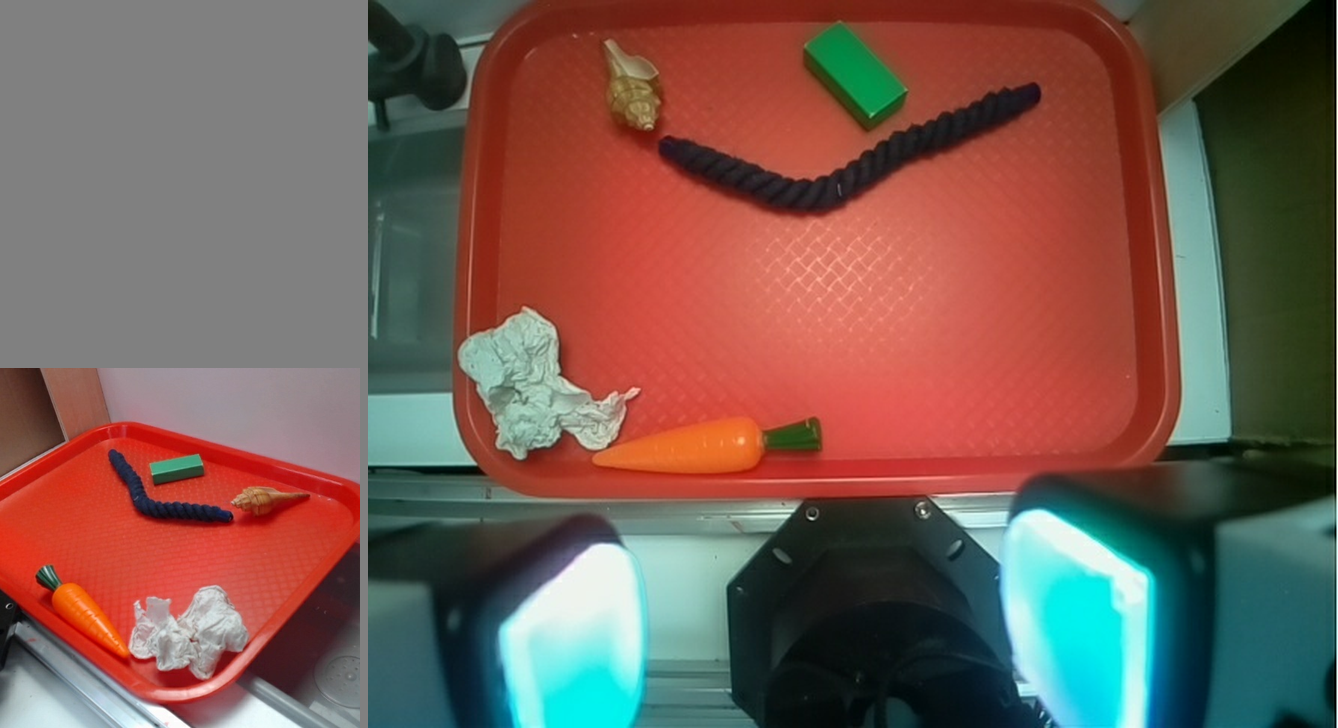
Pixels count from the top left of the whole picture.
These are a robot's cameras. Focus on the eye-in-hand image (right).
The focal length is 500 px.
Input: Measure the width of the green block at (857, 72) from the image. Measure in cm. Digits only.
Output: 3.4
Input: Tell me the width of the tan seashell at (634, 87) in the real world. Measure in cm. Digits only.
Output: 2.7
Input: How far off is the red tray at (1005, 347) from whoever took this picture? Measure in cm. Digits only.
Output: 28.6
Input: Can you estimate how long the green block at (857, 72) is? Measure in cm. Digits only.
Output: 6.3
